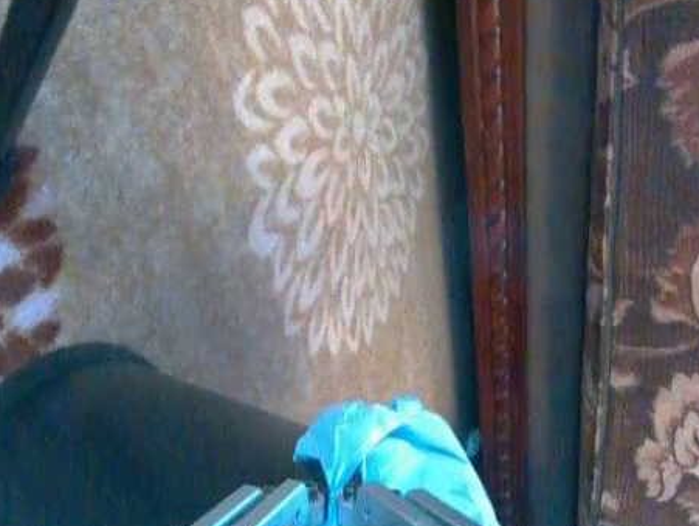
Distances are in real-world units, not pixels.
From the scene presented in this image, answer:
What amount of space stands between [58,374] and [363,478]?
0.770ft

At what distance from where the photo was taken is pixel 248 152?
47.5 centimetres

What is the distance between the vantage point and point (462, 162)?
96.9 cm

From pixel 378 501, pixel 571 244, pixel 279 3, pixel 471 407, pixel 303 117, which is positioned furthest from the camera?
pixel 471 407

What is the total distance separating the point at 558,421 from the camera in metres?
0.887

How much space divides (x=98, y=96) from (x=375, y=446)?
27.2 centimetres

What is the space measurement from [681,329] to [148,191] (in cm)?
63.6

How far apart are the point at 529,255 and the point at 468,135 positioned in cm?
17.0

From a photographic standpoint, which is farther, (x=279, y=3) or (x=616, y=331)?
(x=616, y=331)

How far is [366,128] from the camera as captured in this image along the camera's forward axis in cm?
65.7

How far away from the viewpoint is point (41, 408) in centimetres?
28.9

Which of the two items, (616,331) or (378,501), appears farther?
(616,331)

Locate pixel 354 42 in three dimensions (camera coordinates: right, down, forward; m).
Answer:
(0.004, -0.197, 0.619)

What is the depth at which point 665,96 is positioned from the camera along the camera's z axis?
0.565 meters

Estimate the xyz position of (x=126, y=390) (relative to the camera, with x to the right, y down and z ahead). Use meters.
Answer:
(-0.137, 0.058, 0.294)

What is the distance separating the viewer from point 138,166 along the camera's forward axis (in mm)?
371

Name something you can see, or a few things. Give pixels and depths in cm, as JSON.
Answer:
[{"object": "garbage bag", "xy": [394, 449], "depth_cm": 20.1}]

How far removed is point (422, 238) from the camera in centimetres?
84.4
